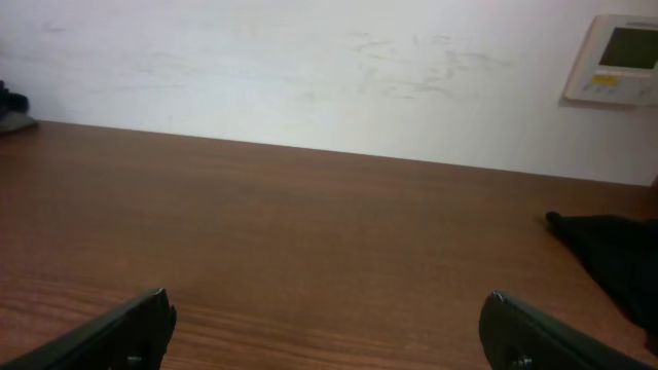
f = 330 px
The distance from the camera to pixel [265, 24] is 540 mm.
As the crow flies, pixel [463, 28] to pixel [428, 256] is 364 mm.
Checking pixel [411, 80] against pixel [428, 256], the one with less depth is pixel [428, 256].
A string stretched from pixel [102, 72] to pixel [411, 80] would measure 554 mm.
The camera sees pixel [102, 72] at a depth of 602 mm.
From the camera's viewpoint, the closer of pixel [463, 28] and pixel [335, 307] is pixel [335, 307].
